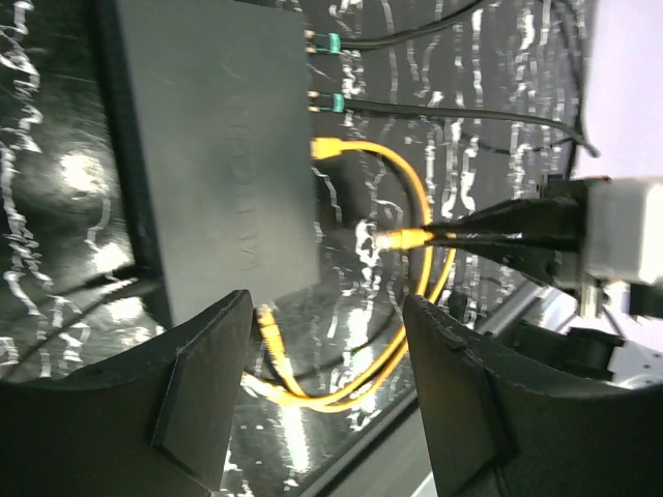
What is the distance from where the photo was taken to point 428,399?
119 millimetres

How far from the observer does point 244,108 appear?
0.205m

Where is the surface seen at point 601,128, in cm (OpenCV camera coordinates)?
(48.4, -22.2, 72.0)

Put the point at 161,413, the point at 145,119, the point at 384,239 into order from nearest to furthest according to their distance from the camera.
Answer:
the point at 161,413 < the point at 145,119 < the point at 384,239

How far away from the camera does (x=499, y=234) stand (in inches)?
10.84

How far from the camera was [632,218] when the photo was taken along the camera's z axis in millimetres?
174

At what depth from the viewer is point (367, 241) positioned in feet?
1.104

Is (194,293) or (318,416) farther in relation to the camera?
(318,416)

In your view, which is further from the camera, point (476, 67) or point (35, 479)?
point (476, 67)

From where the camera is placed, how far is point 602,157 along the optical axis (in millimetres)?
734

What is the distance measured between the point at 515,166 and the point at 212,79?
1.449 feet

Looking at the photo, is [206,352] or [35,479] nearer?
[35,479]

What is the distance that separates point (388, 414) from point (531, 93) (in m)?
0.432

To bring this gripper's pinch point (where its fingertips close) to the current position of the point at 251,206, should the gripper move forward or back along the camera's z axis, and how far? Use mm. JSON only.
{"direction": "forward", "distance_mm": 70}

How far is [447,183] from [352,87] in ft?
0.534

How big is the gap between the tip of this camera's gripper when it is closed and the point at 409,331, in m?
0.032

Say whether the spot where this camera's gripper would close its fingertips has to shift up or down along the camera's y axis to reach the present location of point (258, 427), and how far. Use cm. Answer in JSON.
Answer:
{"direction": "down", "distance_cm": 10.7}

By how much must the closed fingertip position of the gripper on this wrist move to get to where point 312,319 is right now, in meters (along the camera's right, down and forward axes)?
(-0.014, 0.032, 0.159)

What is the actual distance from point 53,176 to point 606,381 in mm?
608

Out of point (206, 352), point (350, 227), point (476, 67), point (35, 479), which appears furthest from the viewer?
point (476, 67)

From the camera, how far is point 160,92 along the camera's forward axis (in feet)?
0.573

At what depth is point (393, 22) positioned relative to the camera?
1.001 ft

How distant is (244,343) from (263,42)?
15.2cm

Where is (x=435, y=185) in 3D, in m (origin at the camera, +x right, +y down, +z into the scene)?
(0.100, -0.065, 0.394)

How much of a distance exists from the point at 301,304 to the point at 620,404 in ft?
0.859

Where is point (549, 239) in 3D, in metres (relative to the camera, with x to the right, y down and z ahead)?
(0.130, -0.008, 0.241)

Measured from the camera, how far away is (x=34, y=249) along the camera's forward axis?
174 millimetres
